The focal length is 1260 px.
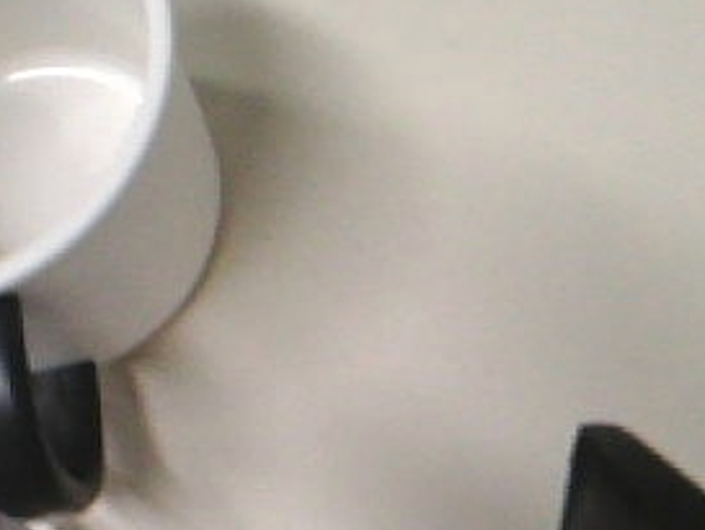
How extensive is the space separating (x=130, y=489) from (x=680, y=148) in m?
0.150

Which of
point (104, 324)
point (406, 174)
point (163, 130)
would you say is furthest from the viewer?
point (406, 174)

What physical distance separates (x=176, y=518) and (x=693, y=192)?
0.140 meters

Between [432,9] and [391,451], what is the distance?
11.2cm

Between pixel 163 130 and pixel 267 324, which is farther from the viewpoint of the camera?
pixel 267 324

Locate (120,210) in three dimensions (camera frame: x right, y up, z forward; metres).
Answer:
(-0.041, 0.010, 0.223)

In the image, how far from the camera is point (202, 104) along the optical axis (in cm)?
31.6

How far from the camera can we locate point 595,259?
0.974 feet

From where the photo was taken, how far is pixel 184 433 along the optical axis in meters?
0.291

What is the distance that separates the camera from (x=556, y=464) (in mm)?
284

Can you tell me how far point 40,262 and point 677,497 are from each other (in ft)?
0.445

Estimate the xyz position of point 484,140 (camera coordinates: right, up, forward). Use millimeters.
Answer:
(32, 30, 308)

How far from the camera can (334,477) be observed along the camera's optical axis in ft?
0.940

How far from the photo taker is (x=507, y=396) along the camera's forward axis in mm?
289

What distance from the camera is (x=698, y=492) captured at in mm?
105

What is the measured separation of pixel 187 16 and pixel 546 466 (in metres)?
0.143

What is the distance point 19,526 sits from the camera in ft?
0.947

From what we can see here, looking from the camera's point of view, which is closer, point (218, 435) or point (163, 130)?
point (163, 130)

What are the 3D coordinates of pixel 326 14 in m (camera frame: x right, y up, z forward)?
(-0.007, 0.064, 0.321)

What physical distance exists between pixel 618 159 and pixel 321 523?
0.109 meters

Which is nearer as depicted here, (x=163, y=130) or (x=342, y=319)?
(x=163, y=130)

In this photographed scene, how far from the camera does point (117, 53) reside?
0.308 meters

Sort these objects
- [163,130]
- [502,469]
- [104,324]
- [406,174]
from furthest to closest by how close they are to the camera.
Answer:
[406,174]
[502,469]
[104,324]
[163,130]
